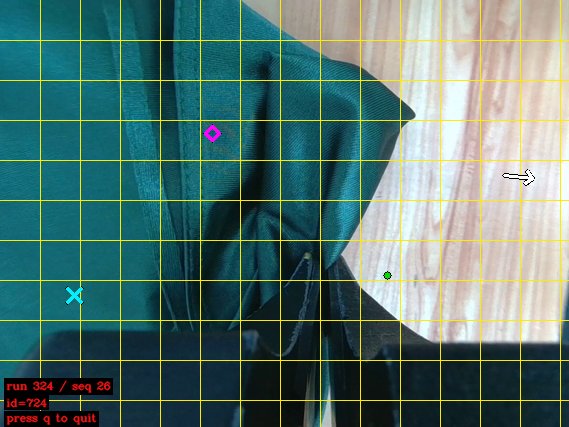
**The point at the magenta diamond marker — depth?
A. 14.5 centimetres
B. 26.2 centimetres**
A.

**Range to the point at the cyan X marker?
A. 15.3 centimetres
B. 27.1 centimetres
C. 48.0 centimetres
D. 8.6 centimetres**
A.

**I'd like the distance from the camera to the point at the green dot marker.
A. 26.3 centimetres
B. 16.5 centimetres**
B.

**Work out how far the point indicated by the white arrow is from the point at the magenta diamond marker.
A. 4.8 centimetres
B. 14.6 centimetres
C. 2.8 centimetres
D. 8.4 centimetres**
B.

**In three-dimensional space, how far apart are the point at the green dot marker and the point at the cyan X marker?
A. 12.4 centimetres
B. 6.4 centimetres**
A.

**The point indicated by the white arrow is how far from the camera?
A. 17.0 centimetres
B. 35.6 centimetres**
A.

